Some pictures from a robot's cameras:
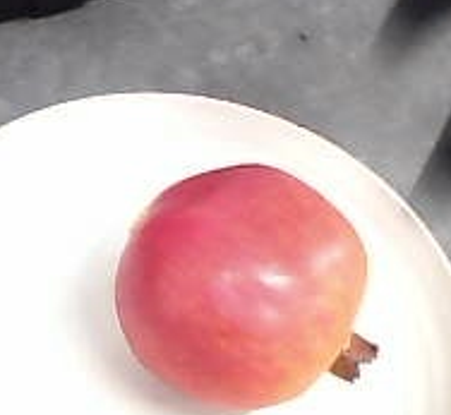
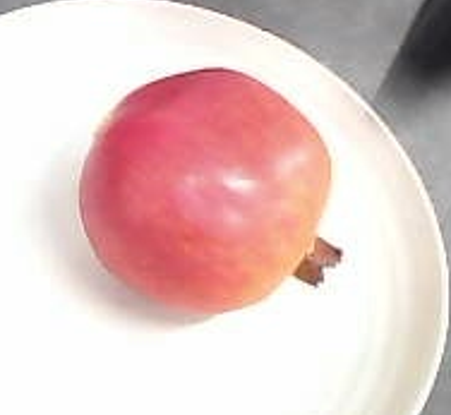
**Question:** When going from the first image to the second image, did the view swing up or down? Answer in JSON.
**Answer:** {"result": "down"}

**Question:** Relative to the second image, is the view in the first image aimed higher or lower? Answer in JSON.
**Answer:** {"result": "higher"}

